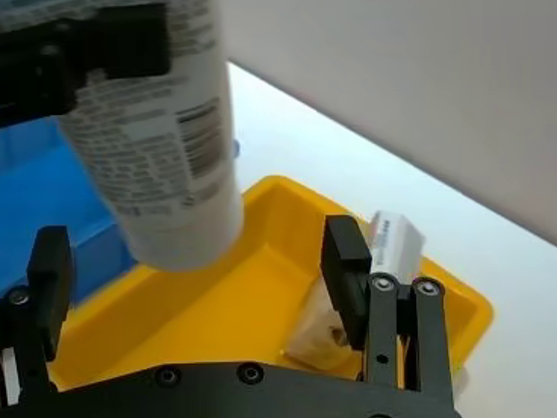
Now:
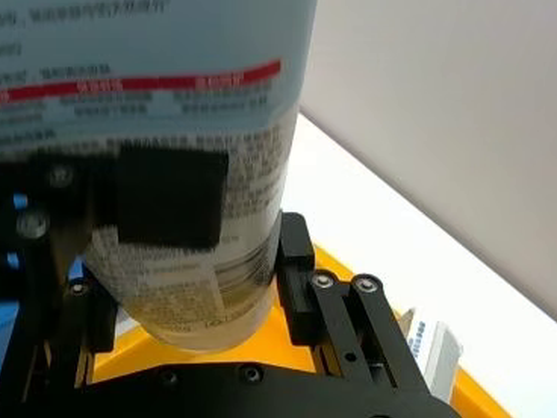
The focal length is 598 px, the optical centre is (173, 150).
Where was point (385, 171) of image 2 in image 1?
[348, 123]
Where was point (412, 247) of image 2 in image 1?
[379, 182]
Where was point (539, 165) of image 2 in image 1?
[476, 90]
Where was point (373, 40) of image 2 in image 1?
[317, 5]
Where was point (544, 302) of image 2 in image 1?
[502, 212]
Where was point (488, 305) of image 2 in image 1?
[452, 220]
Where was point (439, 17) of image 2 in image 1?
out of view
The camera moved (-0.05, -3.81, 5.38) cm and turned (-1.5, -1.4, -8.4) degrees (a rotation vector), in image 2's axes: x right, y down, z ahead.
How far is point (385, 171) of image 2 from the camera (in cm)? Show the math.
In image 1: (348, 123)
Lens distortion: small
Corrected for the turn = (348, 123) rotated by (1.5, 1.4, 8.4) degrees = (367, 134)
Disparity in y = 134 − 171 = -37 px
Pixels from centre = 134 − 150 = -16 px
Depth = (focal length × move down − pixels from centre × move ahead) / disparity = (598 × (-3.81) − (-16) × 5.38) / (-37) = (-2278.38 − (-86.08)) / (-37) = -2192.3 / (-37) = 59.3 cm
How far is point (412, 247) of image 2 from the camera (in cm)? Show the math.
In image 1: (379, 182)
Lens distortion: small
Corrected for the turn = (379, 182) rotated by (1.5, 1.4, 8.4) degrees = (389, 198)
Disparity in y = 198 − 247 = -49 px
Pixels from centre = 198 − 150 = 48 px
Depth = (focal length × move down − pixels from centre × move ahead) / disparity = (598 × (-3.81) − 48 × 5.38) / (-49) = (-2278.38 − 258.24) / (-49) = -2536.62 / (-49) = 51.8 cm
